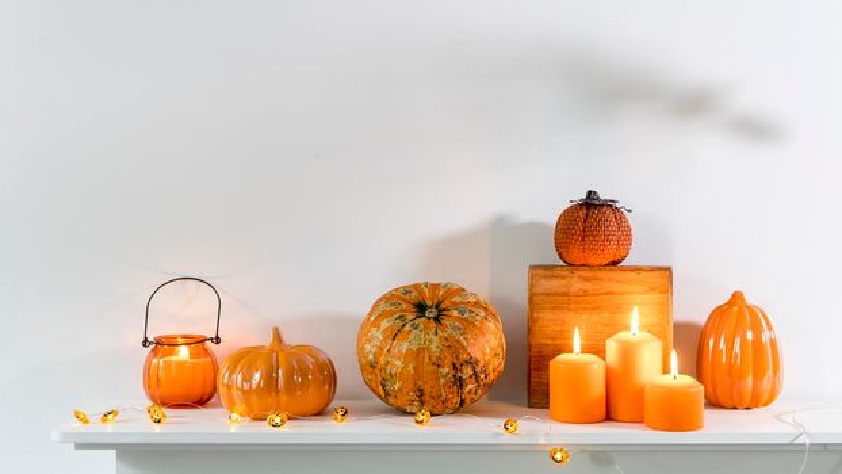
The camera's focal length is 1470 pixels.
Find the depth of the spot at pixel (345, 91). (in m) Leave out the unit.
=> 1.88
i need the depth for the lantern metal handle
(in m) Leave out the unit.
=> 1.89
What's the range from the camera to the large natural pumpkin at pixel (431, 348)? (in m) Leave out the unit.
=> 1.72
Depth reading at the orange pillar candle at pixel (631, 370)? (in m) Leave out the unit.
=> 1.75
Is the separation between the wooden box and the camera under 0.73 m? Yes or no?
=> No
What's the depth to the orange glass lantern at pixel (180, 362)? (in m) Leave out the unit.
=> 1.81
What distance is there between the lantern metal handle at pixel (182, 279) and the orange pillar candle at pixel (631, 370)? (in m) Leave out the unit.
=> 0.58
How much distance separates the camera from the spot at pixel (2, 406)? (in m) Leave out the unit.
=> 1.90
